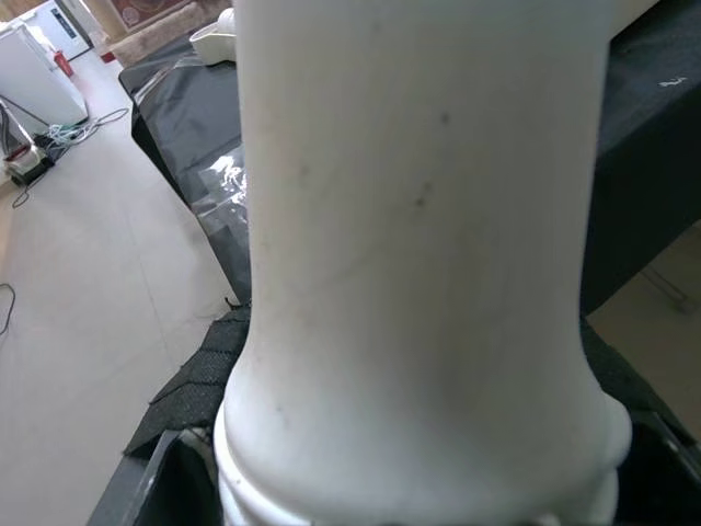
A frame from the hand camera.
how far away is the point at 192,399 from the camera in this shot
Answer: 69 millimeters.
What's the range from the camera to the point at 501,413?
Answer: 58 millimeters.
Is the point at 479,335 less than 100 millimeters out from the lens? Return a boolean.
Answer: True
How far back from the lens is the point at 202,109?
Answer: 484 millimeters.
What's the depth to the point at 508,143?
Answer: 50 millimeters.
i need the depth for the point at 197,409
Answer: 67 millimeters.
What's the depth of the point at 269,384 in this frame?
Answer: 63 millimeters.
